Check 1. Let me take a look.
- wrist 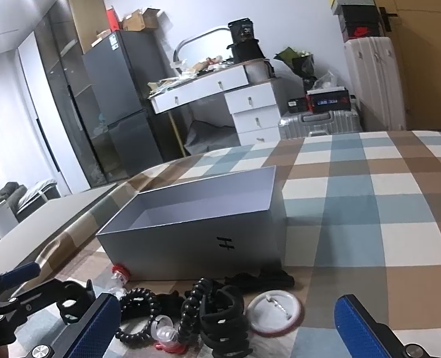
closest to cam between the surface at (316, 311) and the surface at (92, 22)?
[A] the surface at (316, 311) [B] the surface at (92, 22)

[A] the surface at (316, 311)

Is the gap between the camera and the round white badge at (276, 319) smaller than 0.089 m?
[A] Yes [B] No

[B] No

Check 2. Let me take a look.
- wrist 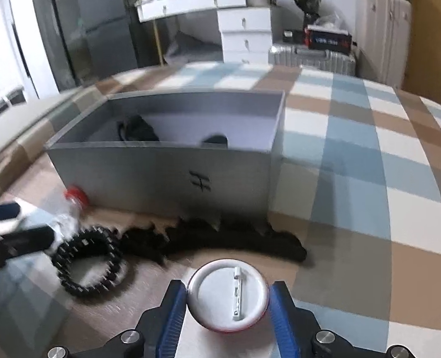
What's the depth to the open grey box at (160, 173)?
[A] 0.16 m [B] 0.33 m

[A] 0.16 m

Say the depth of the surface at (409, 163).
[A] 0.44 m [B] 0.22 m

[B] 0.22 m

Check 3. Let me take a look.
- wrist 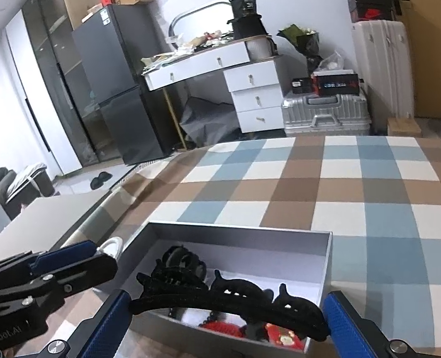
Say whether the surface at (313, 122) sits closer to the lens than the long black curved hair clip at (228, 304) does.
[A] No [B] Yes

[A] No

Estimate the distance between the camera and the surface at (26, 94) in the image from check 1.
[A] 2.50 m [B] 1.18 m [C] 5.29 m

[A] 2.50 m

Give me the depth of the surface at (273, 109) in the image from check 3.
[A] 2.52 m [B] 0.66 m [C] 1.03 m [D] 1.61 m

[D] 1.61 m

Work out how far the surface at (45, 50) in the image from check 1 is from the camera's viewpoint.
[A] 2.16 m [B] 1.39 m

[A] 2.16 m

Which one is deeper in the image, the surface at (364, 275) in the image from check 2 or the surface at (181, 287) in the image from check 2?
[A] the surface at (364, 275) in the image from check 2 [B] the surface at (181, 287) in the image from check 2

[A] the surface at (364, 275) in the image from check 2

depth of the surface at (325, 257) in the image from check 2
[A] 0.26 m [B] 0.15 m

[B] 0.15 m

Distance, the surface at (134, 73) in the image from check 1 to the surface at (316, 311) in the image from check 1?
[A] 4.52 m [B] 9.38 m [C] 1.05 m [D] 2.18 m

[D] 2.18 m

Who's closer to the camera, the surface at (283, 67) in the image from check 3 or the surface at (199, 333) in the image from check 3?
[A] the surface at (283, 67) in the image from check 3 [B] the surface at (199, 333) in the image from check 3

[B] the surface at (199, 333) in the image from check 3

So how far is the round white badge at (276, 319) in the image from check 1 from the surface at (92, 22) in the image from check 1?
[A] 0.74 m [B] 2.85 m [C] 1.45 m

[B] 2.85 m

